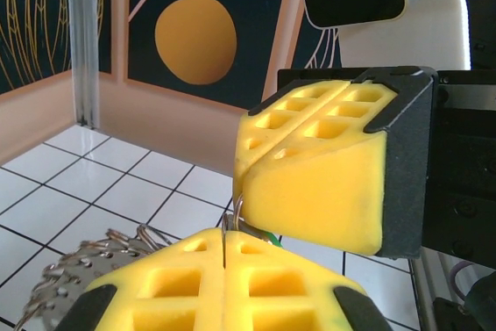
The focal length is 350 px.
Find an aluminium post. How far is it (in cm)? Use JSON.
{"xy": [82, 15], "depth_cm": 73.1}
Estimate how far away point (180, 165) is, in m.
0.696
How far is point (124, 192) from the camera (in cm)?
59.9
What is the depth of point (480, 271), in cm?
52.9
